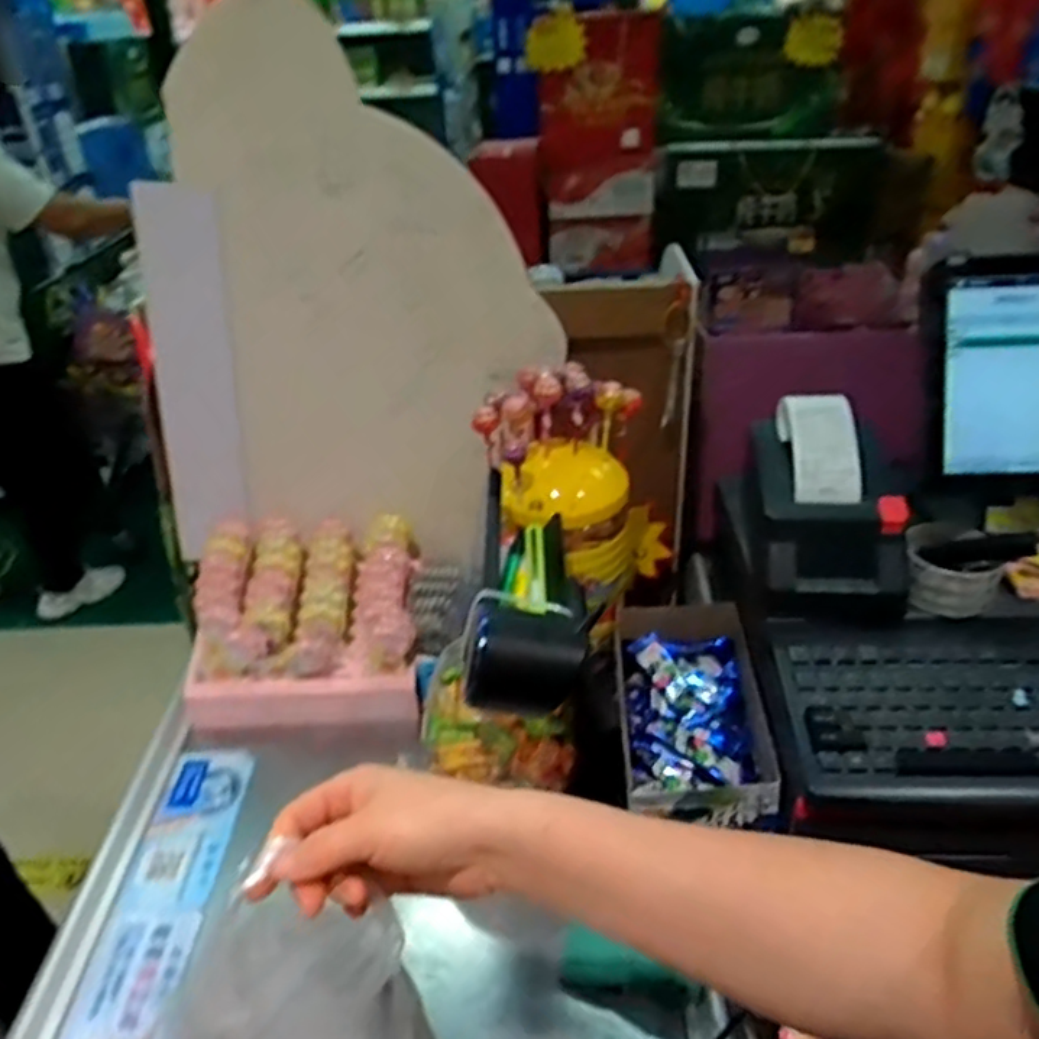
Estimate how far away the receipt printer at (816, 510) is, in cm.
75.8
